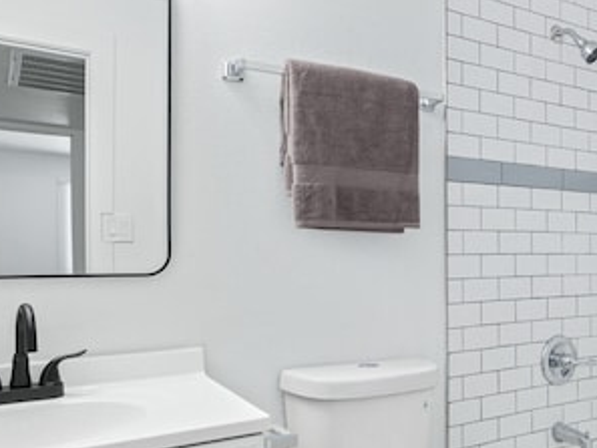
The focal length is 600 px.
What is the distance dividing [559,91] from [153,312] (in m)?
1.70

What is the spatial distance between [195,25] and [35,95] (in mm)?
443

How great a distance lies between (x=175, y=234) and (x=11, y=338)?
44 cm

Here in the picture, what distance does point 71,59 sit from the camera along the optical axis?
1.59m

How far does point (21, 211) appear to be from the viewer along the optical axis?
59.2 inches

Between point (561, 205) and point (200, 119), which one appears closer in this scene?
point (200, 119)

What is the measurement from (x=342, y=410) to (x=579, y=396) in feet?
3.89

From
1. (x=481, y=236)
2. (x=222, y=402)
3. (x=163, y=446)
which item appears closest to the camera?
(x=163, y=446)

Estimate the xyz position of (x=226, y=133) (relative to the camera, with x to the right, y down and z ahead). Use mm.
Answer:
(-188, -246, 1714)

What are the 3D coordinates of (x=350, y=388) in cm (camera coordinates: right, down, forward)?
(14, 44, 158)

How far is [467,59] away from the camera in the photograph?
2070 mm

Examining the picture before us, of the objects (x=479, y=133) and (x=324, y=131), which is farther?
(x=479, y=133)

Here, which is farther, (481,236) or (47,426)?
(481,236)

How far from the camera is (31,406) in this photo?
4.48ft

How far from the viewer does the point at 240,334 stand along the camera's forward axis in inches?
66.5

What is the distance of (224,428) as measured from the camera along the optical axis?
1122 mm

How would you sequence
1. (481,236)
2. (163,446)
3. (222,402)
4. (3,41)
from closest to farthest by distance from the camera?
(163,446)
(222,402)
(3,41)
(481,236)

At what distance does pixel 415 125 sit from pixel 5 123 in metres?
1.08

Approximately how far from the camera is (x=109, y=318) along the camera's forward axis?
1.56m

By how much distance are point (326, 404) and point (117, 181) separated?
2.58ft

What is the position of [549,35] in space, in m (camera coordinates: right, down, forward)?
(0.97, -0.72, 2.22)

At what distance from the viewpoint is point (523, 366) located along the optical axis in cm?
210

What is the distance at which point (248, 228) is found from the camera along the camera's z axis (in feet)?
5.65
